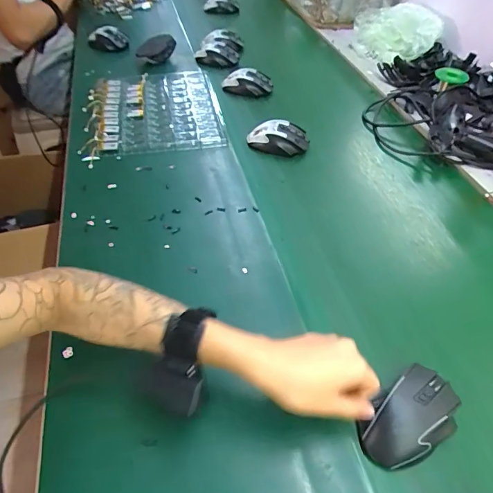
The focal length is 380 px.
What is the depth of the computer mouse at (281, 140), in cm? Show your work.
Edges: (247, 134), (309, 145)
True span ≈ 12.1 cm
Span in the image = √((309 − 247)² + (145 − 134)²) = 63 px
Distance = focal length × true span / span in the image = 380 × 12.1 / 63 = 73.0 cm
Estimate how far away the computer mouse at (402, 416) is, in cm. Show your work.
Edges: (367, 458), (449, 382)
True span ≈ 11.4 cm
Span in the image = √((449 − 367)² + (458 − 382)²) = 112 px
Distance = focal length × true span / span in the image = 380 × 11.4 / 112 = 38.7 cm
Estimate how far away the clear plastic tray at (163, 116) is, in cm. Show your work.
Edges: (104, 123), (219, 113)
True span ≈ 24.6 cm
Span in the image = √((219 − 104)² + (123 − 113)²) = 115 px
Distance = focal length × true span / span in the image = 380 × 24.6 / 115 = 81.3 cm
